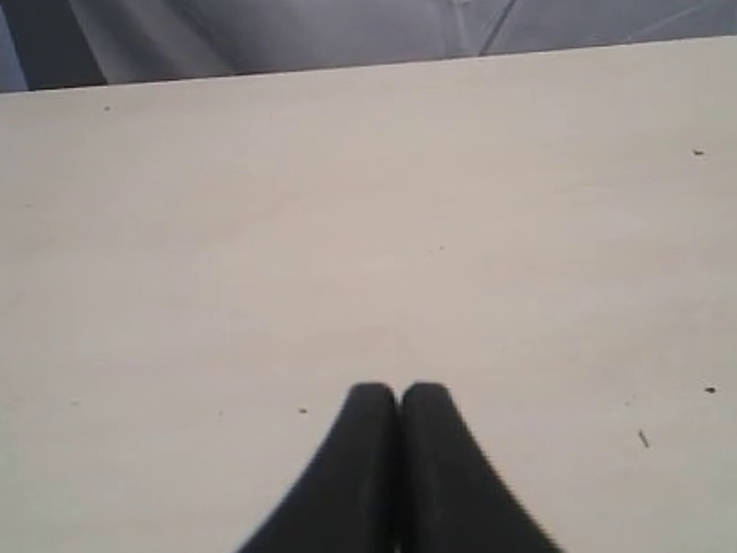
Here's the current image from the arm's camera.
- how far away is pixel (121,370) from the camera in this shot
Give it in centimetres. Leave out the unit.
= 41.0
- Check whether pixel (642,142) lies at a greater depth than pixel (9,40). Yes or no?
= no
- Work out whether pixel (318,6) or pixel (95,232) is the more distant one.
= pixel (318,6)
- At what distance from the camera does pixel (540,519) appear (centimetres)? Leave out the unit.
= 32.3
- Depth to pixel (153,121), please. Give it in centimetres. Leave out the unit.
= 63.2
